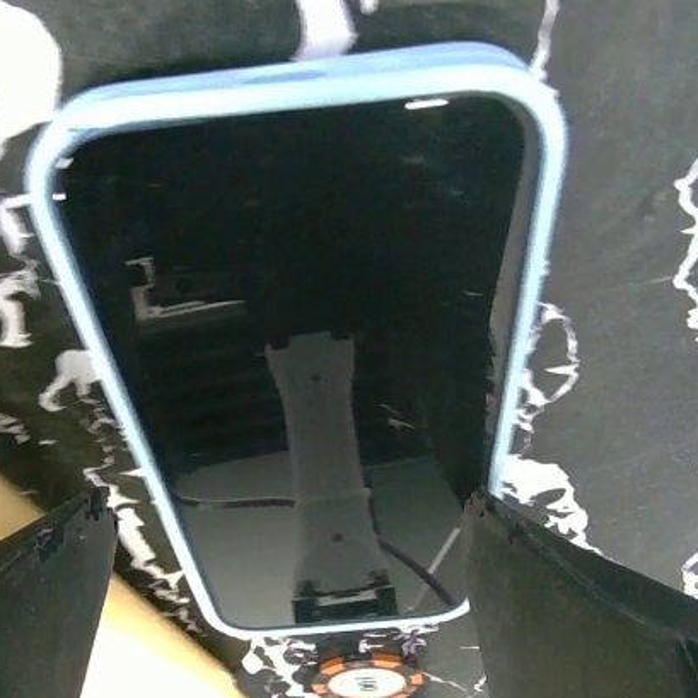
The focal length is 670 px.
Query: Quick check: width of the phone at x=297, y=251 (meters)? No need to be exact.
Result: 0.08 meters
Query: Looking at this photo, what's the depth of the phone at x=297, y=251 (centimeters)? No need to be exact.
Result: 11 centimeters
